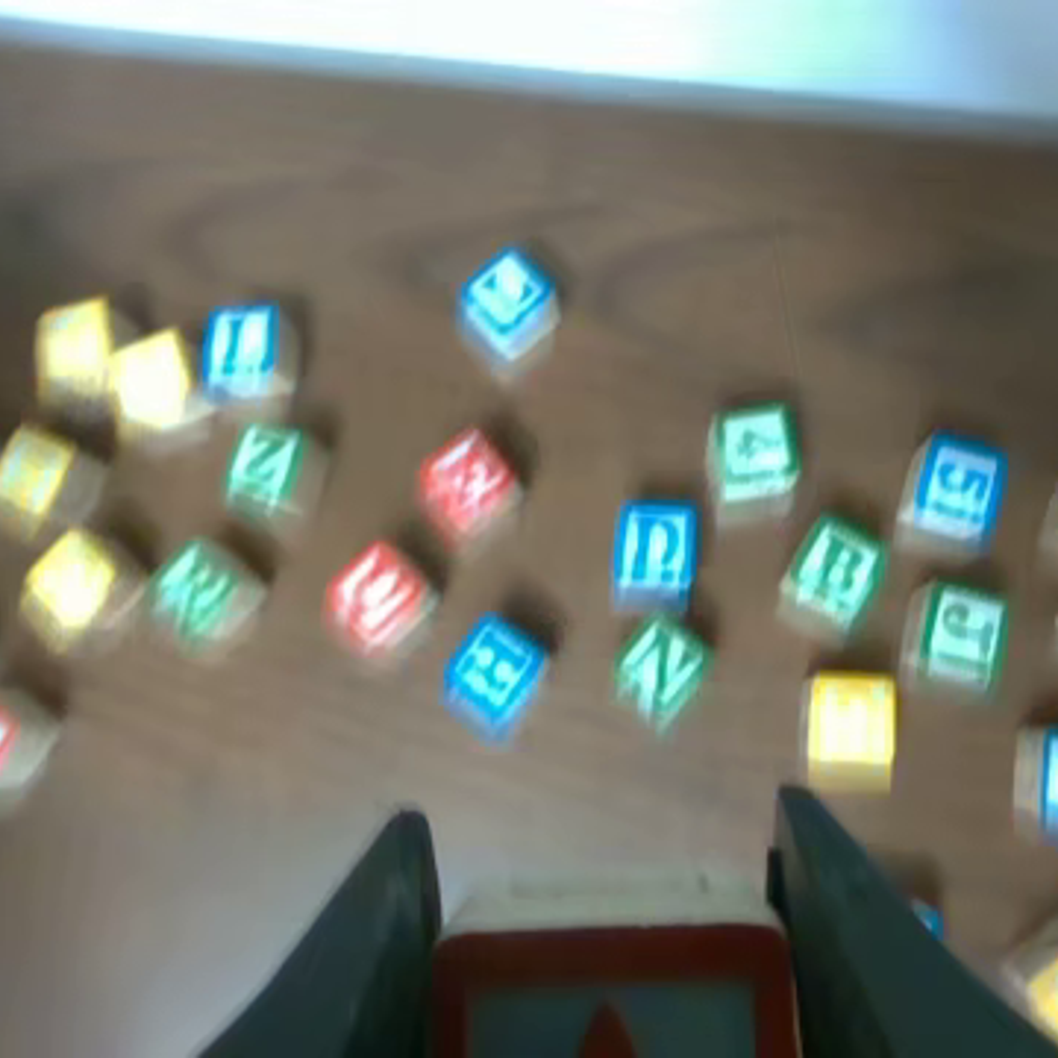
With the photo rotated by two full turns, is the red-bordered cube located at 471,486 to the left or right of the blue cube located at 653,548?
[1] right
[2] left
2

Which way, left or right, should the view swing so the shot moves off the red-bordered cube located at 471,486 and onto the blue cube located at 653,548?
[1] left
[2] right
2

